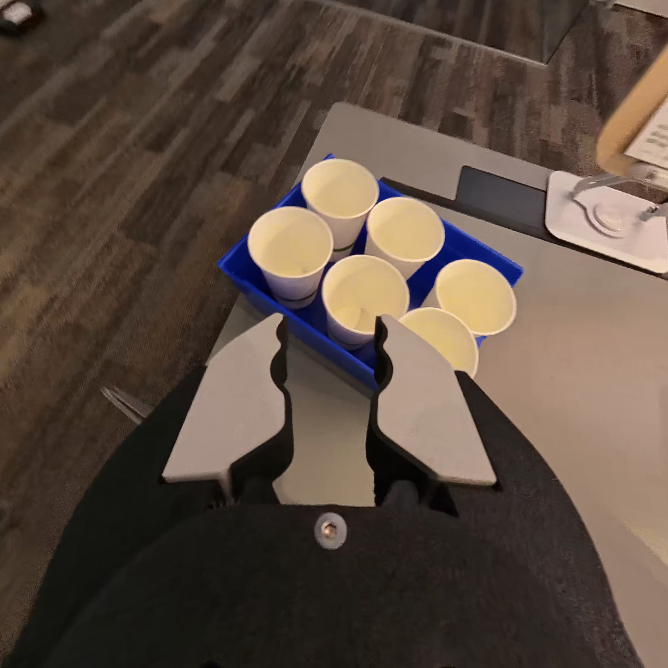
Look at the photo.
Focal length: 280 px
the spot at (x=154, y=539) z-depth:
2.0 inches
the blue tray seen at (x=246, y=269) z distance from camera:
12.9 inches
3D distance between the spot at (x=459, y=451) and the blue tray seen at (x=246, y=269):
12.2 inches
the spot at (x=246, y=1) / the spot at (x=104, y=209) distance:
75.8 inches
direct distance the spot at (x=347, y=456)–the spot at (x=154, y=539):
12.1 inches
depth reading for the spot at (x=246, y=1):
76.2 inches
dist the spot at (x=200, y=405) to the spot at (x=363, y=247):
15.5 inches
